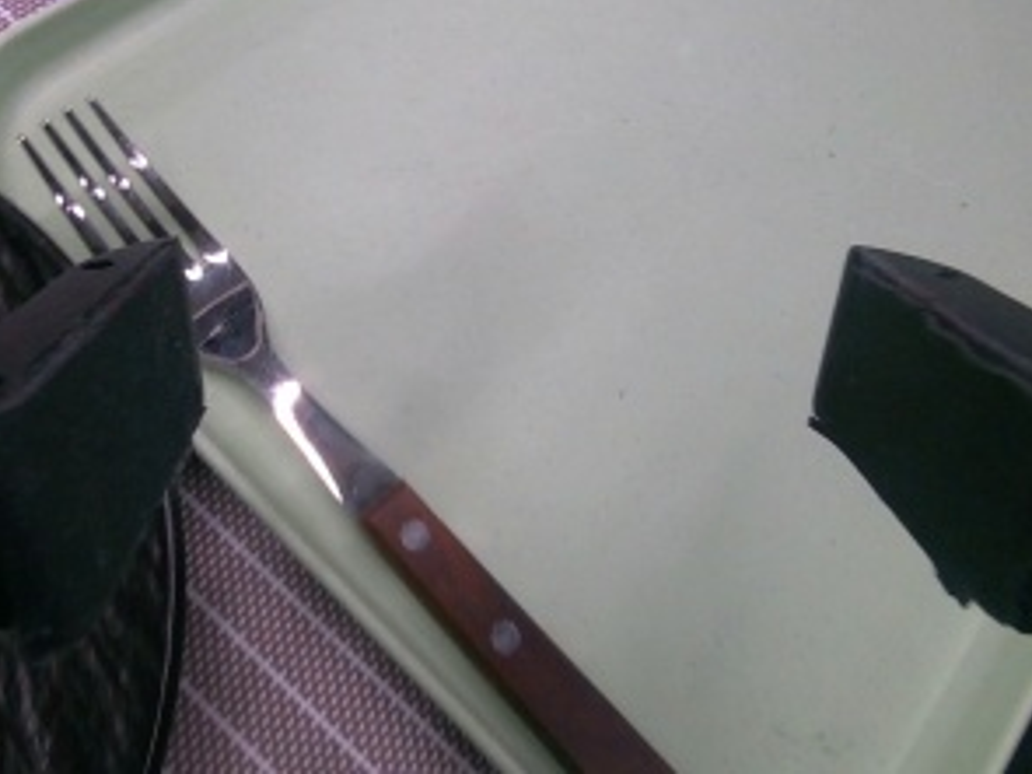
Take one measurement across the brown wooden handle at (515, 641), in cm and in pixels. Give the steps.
Physical span ≈ 1.4 cm
Opposite edges: (484, 671), (536, 623)
Apparent span = √((536 - 484)² + (671 - 623)²) = 71 px
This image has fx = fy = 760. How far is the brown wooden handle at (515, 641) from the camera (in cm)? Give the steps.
Distance = focal length · physical span / apparent span = 760 · 1.4 / 71 = 15.0 cm
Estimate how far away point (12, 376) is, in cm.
6.9
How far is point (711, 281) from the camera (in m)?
0.198
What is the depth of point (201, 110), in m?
0.188
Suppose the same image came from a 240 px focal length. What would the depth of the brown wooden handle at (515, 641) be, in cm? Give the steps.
Distance = focal length · physical span / apparent span = 240 · 1.4 / 71 = 4.7 cm
